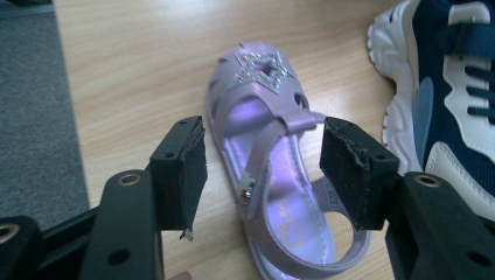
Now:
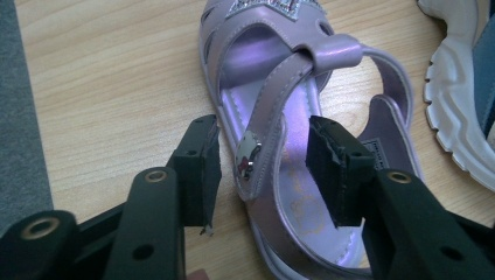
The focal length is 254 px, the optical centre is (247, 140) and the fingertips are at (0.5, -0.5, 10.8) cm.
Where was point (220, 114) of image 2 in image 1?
[223, 156]
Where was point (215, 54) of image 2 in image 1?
[220, 113]
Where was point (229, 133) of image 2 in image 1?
[230, 171]
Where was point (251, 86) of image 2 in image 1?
[248, 136]
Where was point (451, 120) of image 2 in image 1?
[401, 159]
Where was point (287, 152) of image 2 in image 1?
[274, 185]
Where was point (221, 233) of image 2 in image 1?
[222, 252]
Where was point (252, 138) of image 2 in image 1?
[249, 176]
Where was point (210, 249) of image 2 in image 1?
[209, 266]
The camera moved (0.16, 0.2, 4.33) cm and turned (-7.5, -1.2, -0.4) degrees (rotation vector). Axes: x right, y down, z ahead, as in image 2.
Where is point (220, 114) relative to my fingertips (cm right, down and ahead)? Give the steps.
In image 1: (223, 156)
Lens distortion: small, but the point shifts too little to triangulate reliably
Depth ≈ 13.9 cm
Right of the camera = (x − centre x) × depth / focal length = (220 − 247) × 13.9 / 254 = -1.5 cm
Down from the camera = (y − centre y) × depth / focal length = (114 − 140) × 13.9 / 254 = -1.4 cm
Offset = (right, down, depth) − fingertips = (-1.5, -1.4, 13.9) − (0.5, -0.5, 10.8) = (-2.0, -0.9, 3.1) cm
Between the fingers? no
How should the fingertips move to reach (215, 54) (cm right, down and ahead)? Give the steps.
In image 1: (220, 113)
Lens distortion: small
Corrected for the turn = (220, 113) rotated by (7.5, 1.2, 0.4) degrees = (225, 79)
Parallax in y = 79 − 54 = 25 px
Pixels from centre = 79 − 140 = -61 px
Depth = (focal length × move down − pixels from centre × move ahead) / parallax = (254 × 0.2 − (-61) × 4.33) / 25 = (50.8 − (-264.13)) / 25 = 314.93 / 25 = 12.6 cm
Right of the camera = (x − centre x) × depth / focal length = (215 − 247) × 12.6 / 254 = -1.6 cm
Down from the camera = (y − centre y) × depth / focal length = (54 − 140) × 12.6 / 254 = -4.3 cm
Offset = (right, down, depth) − fingertips = (-1.6, -4.3, 12.6) − (0.5, -0.5, 10.8) = (-2.1, -3.8, 1.8) cm
Between the fingers? no
